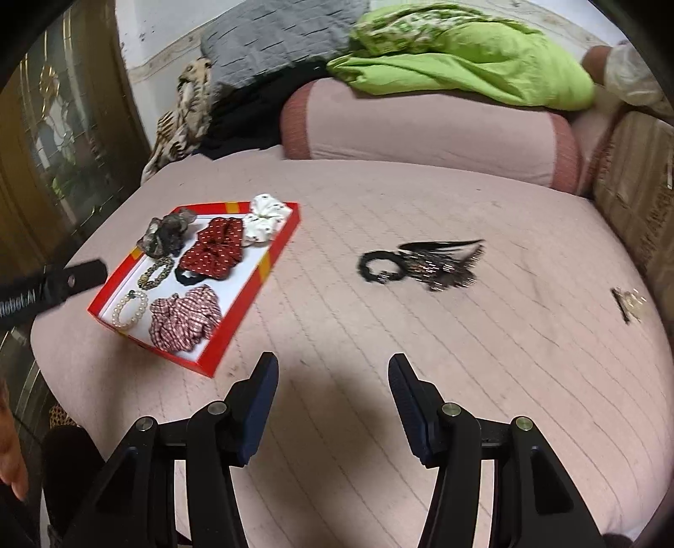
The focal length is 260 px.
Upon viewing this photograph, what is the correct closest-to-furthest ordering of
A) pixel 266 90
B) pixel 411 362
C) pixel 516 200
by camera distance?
pixel 411 362
pixel 516 200
pixel 266 90

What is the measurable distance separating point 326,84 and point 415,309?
2.051 feet

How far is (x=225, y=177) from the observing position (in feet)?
1.805

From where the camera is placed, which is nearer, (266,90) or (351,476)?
(351,476)

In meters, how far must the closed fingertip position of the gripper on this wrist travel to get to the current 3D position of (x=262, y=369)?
0.042

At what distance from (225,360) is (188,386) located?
0.048 metres

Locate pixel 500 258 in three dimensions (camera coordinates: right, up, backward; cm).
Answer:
(22.0, 4.3, -28.8)

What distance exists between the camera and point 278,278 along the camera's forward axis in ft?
0.999

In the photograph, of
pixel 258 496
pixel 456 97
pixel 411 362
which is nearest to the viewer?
pixel 258 496

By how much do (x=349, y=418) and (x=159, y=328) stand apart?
0.651ft

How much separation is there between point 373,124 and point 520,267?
449 mm

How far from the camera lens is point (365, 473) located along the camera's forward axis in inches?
6.10

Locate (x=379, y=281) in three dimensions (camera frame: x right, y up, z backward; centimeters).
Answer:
(5.2, 1.0, -28.6)

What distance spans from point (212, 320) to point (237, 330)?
2.8 centimetres

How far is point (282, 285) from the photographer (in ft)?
0.973

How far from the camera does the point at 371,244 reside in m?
0.329

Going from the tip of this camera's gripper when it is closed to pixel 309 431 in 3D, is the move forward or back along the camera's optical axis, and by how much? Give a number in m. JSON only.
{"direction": "forward", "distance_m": 0.053}

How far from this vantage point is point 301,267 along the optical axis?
1.029 feet

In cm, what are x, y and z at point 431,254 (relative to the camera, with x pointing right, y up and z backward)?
(10.5, 3.9, -26.0)

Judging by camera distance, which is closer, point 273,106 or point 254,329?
point 254,329

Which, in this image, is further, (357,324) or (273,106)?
(273,106)

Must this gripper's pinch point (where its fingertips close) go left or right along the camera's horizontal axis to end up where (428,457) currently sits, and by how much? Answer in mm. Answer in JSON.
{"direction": "right", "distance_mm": 28}

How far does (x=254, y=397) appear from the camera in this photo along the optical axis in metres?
0.083

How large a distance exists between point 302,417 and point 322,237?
0.237 m

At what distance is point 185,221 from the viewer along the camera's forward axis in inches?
13.35

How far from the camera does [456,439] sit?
6.1 cm

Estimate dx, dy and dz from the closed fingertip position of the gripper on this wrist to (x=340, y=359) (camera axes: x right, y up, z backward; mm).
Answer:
(5, -25, -97)
